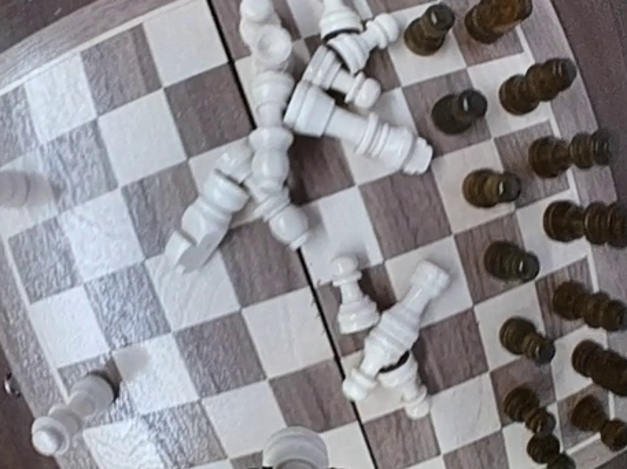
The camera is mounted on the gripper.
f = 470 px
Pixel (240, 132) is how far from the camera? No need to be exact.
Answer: Pixel (240, 132) sits about 17 cm away.
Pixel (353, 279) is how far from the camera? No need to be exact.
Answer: Pixel (353, 279) sits about 17 cm away.
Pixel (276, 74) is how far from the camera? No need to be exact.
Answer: Pixel (276, 74) sits about 15 cm away.
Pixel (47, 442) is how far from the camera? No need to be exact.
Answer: Pixel (47, 442) sits about 13 cm away.
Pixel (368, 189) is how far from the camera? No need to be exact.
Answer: Pixel (368, 189) sits about 18 cm away.
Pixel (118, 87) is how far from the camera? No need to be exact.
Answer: Pixel (118, 87) sits about 17 cm away.
